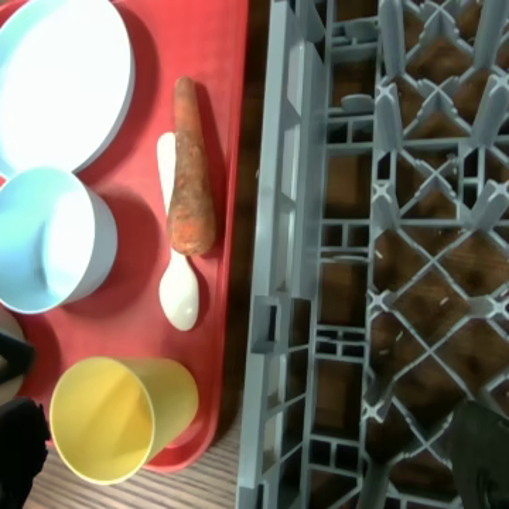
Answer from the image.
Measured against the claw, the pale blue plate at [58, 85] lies left.
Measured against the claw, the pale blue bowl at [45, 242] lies left.
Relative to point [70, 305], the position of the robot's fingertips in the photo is lower.
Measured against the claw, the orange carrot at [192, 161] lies left.
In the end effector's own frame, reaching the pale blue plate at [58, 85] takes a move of 175 mm to the left, 37 mm up and 378 mm forward.
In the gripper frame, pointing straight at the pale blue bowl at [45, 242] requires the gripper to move down.
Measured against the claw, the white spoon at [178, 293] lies left.
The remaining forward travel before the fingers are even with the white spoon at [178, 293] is 235 mm.
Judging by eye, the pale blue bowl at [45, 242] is 411 mm from the camera.
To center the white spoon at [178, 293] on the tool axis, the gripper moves 52 mm to the left and 103 mm down.
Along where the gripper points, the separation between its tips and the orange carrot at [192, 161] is 267 mm.
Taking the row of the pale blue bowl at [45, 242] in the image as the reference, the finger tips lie below it.
